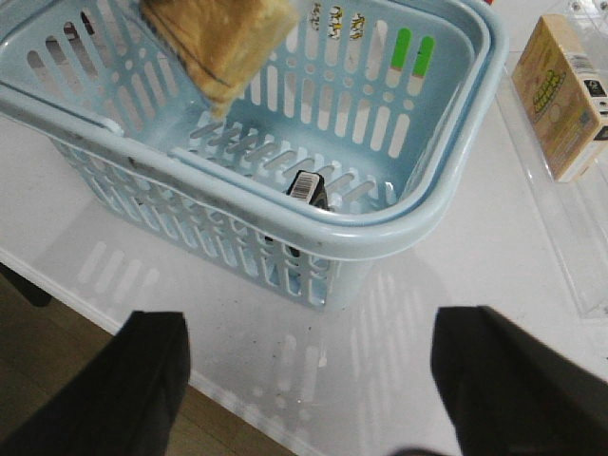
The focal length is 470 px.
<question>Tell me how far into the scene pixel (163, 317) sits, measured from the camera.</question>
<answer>Its depth is about 10.4 cm.</answer>
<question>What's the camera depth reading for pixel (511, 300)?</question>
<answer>It's 40.5 cm away.</answer>
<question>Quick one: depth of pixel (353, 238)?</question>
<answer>22.0 cm, roughly.</answer>
